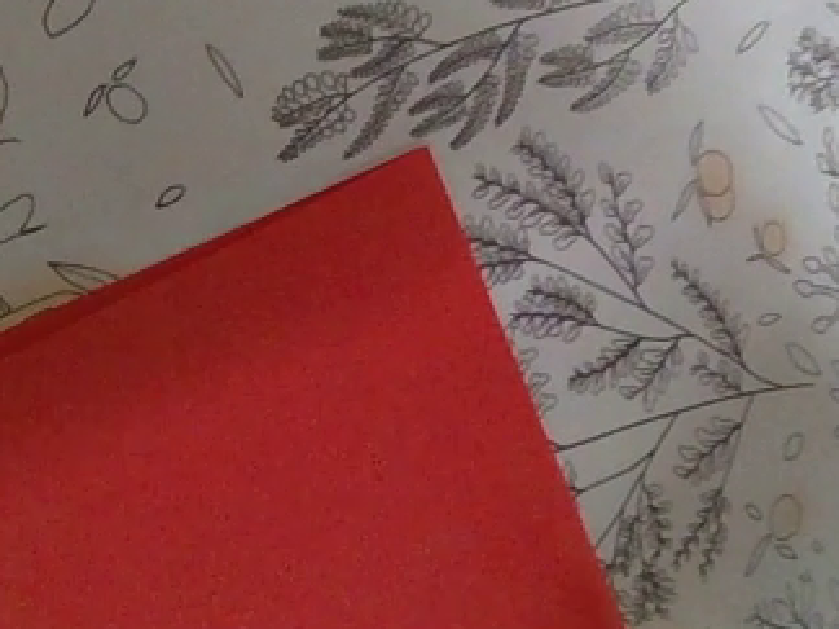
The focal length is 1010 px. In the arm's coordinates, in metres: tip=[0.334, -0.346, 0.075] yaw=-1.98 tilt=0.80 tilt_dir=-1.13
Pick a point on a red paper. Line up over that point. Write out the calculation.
Red paper: at (286, 560)
Spot straight below the gripper: (254, 483)
Gap right in the image: about 0.005 m
Gap up in the image: about -0.011 m
Image right, in the arm's axes = (cos(yaw), sin(yaw)) = (cos(-1.98), sin(-1.98)) = (-0.398, -0.917)
Image up, in the arm's axes = (-sin(yaw), cos(yaw)) = (0.917, -0.398)
Move = gap right * image right + gap up * image up = 0.005 * (-0.398, -0.917) + (-0.011) * (0.917, -0.398) = (-0.012, 0.000) m
Target = tip + move = (0.334, -0.346) + (-0.012, 0.000) = (0.322, -0.346) m
Length of the move = sqrt((-0.012)^2 + 0.000^2) = 0.012 m
Lined up to begin with (within 0.02 m)? 0.012 < 0.02, so yes
